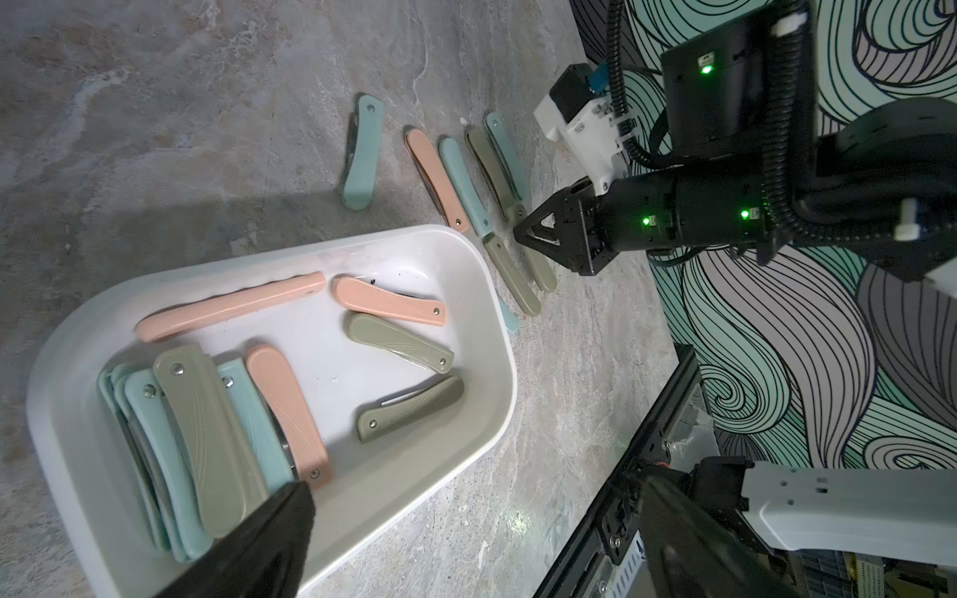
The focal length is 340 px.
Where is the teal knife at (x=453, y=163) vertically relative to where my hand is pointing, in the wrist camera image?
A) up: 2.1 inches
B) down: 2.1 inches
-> A
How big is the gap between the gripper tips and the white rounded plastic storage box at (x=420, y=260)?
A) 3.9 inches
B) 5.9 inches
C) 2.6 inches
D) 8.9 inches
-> D
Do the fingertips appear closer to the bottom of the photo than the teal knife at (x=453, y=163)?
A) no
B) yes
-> B
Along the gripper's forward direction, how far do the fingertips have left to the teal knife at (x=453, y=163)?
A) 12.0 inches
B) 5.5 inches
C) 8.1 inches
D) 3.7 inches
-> A
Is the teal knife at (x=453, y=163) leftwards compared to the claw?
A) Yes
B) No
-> A
